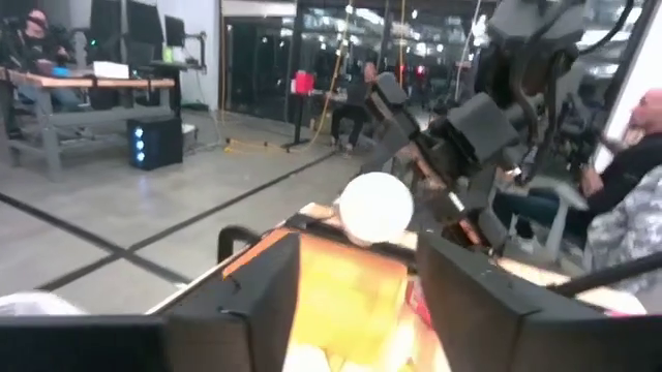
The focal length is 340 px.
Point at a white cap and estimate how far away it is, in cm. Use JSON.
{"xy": [377, 207], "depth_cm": 22.0}
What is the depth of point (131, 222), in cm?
246.6
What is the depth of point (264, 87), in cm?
547.9
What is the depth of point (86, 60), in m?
3.371
